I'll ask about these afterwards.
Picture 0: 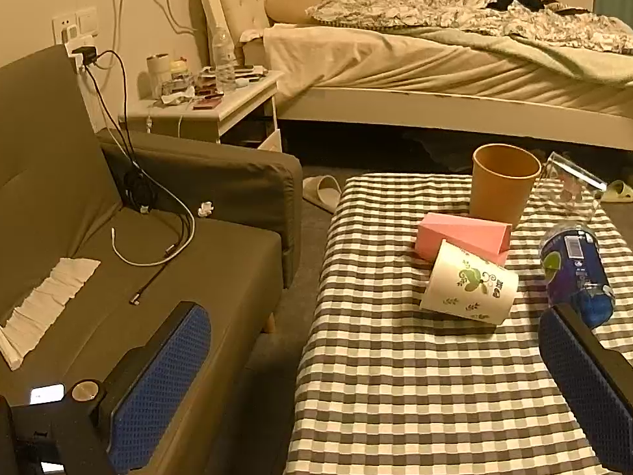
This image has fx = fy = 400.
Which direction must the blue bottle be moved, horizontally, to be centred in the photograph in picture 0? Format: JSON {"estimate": "left"}
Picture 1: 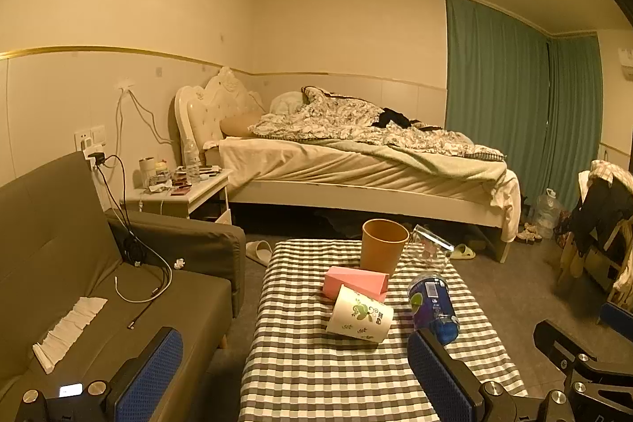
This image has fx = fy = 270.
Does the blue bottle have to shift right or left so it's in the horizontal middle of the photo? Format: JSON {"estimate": "left"}
